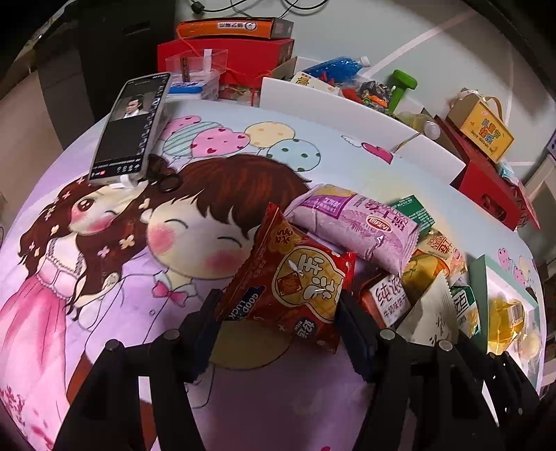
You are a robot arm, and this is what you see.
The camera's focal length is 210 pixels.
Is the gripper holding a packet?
Yes, it is.
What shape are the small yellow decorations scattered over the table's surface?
Stars
Distance, the tablecloth at (243, 399) to the spot at pixel (261, 312)?
Approx. 65 millimeters.
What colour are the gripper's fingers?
The gripper's fingers are black.
